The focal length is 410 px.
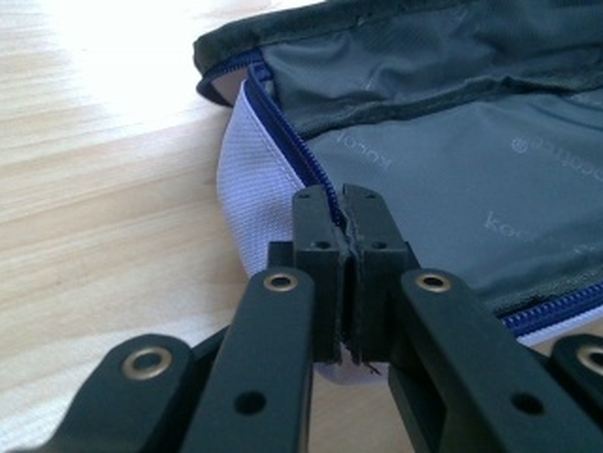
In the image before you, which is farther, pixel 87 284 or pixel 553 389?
pixel 87 284

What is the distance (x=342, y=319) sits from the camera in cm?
8.9

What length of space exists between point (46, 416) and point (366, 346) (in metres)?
0.134

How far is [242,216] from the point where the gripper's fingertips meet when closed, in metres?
0.052

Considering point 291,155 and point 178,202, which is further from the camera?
point 178,202

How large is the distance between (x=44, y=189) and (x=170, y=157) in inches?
2.51

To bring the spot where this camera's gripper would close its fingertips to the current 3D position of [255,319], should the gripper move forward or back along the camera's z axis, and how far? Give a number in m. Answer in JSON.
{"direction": "back", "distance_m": 0.046}

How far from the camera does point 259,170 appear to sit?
0.140 meters

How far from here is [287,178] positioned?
0.127 m

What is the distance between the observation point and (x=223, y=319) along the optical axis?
184 millimetres

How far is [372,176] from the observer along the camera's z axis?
0.193 m

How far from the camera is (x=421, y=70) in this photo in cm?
22.4

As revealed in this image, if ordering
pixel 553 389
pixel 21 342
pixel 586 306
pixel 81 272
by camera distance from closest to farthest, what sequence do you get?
pixel 553 389 < pixel 586 306 < pixel 21 342 < pixel 81 272

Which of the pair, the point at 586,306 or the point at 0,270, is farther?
the point at 0,270

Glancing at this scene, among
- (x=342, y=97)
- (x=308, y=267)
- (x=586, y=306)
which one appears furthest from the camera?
(x=342, y=97)

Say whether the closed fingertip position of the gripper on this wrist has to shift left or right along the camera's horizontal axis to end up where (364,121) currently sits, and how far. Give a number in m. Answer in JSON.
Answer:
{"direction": "right", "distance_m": 0.022}

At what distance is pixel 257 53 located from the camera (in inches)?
7.34

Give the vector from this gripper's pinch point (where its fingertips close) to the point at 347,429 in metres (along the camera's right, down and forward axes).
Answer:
(0.007, 0.081, 0.056)

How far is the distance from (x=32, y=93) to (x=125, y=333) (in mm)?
161

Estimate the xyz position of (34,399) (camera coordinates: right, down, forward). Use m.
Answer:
(-0.100, 0.064, 0.153)

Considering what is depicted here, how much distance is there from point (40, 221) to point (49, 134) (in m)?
0.058

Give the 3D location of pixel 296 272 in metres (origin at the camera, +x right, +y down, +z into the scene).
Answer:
(-0.001, 0.009, 0.079)

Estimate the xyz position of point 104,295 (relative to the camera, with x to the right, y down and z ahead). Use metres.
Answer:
(-0.086, 0.030, 0.180)

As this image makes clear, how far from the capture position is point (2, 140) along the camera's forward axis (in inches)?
8.49

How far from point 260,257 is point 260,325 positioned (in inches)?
3.24

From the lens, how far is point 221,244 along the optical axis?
0.673 feet

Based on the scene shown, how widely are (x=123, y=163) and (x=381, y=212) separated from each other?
0.564 ft
